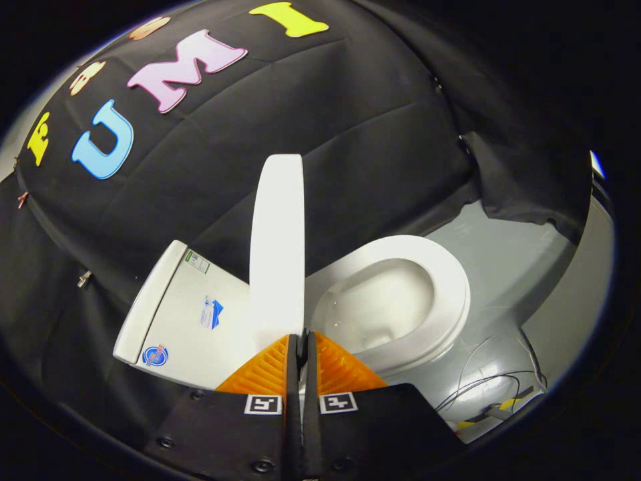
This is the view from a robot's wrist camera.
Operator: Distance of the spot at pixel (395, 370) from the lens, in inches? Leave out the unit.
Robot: 10.7
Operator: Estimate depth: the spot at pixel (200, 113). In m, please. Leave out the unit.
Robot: 0.495
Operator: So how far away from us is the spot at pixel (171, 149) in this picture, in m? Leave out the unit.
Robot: 0.539
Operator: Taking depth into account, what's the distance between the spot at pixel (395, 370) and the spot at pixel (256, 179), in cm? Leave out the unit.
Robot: 70.0
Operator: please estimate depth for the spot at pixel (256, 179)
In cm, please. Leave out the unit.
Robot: 67.7
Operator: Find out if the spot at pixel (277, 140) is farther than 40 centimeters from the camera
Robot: yes
